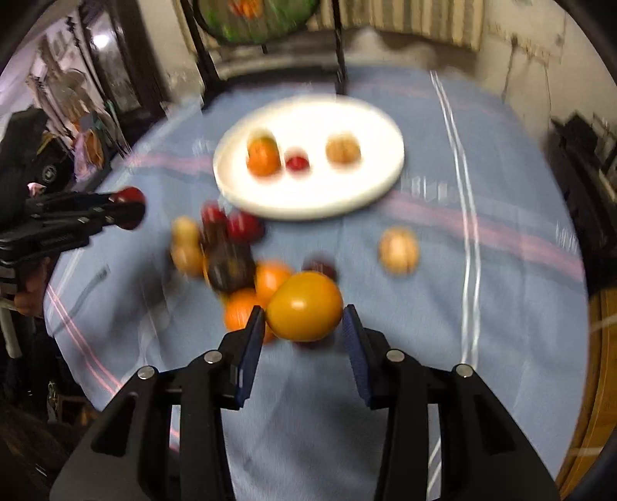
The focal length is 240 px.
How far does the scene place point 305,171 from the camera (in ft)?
0.967

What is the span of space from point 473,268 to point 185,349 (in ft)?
1.026

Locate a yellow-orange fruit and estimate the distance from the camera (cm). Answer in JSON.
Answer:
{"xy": [304, 306], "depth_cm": 11.0}

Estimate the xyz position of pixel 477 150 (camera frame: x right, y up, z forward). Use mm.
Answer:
(277, 164, 281)

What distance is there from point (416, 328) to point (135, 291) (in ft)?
1.077

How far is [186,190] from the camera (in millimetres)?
329

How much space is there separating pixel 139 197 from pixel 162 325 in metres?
0.140

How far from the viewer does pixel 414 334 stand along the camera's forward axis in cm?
18.8

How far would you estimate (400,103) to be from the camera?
0.368 meters

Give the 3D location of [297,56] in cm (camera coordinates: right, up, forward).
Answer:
(-4.3, 97.8, 88.2)

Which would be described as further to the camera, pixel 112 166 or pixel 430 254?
pixel 112 166

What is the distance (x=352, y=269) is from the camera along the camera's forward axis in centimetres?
23.0

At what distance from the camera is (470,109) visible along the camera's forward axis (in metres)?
0.337

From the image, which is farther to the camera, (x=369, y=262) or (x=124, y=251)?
(x=124, y=251)

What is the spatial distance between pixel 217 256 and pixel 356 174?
194mm

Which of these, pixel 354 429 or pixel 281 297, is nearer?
pixel 281 297

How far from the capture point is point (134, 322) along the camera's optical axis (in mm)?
226

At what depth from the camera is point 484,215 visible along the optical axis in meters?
0.229

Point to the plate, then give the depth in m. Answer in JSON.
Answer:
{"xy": [370, 189], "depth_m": 0.237}

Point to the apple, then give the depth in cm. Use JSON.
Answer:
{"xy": [132, 195], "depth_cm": 17.3}
